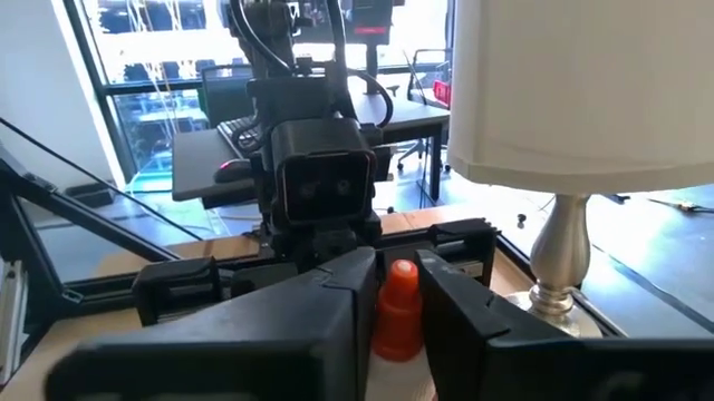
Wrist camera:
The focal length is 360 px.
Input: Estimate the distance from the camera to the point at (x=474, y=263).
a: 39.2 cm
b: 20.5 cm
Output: b
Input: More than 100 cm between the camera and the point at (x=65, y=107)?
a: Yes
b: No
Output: a
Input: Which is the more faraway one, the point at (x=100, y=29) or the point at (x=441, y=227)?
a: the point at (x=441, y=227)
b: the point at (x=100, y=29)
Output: b
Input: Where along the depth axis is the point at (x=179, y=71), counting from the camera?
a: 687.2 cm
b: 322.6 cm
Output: b
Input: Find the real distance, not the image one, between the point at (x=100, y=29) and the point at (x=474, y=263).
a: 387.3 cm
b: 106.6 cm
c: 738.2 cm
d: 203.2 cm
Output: a
